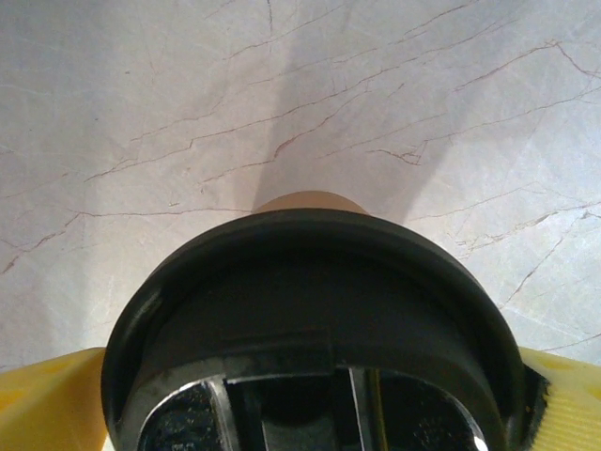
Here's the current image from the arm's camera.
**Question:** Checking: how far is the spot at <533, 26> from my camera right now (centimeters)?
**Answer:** Its depth is about 13.3 cm.

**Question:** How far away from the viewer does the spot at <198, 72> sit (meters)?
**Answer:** 0.142 m or so.

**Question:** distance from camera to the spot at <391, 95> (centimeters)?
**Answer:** 14.3 cm.

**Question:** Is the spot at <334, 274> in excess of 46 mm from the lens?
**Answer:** yes

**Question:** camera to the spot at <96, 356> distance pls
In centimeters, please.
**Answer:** 8.4 cm from the camera.

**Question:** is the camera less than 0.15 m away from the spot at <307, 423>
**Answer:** yes

